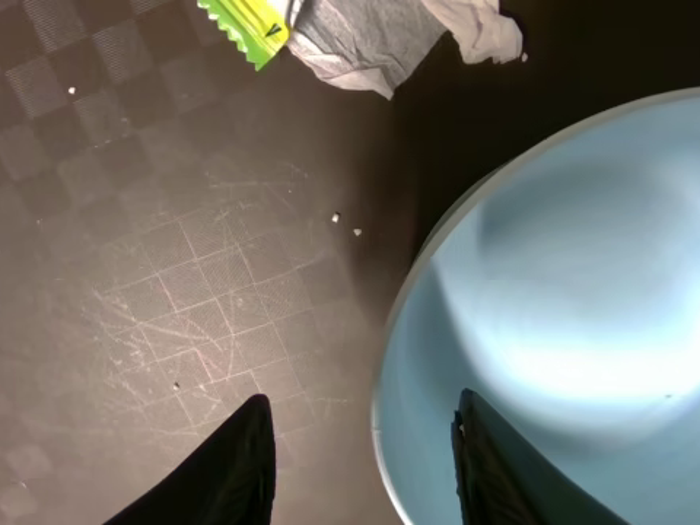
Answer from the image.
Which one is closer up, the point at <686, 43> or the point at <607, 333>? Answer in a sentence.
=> Weighing the point at <686, 43> against the point at <607, 333> for camera distance, the nearer is the point at <686, 43>.
